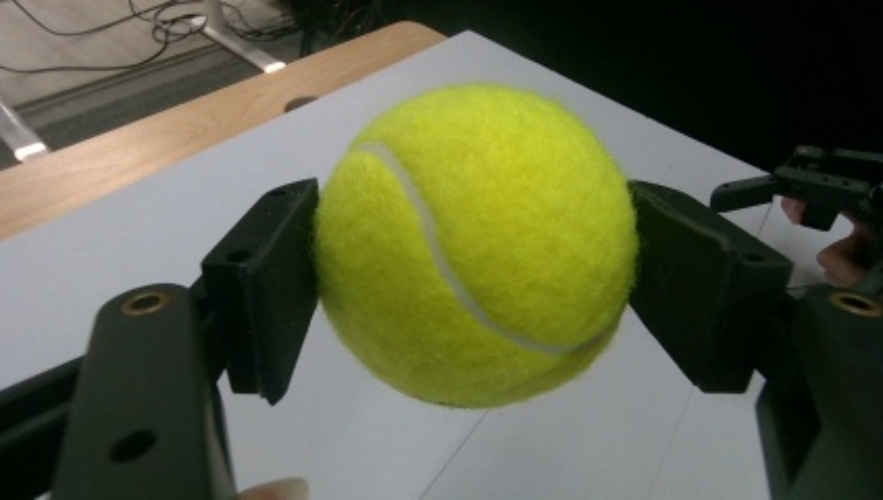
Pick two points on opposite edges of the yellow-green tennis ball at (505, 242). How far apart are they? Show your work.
Physical span ~ 6.6 cm
Edge pixels: (316, 263), (633, 228)
Span in the image = sqrt((633 - 316)**2 + (263 - 228)**2) = 319 px
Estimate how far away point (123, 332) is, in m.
0.07
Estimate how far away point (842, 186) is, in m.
0.28
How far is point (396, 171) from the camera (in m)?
0.08
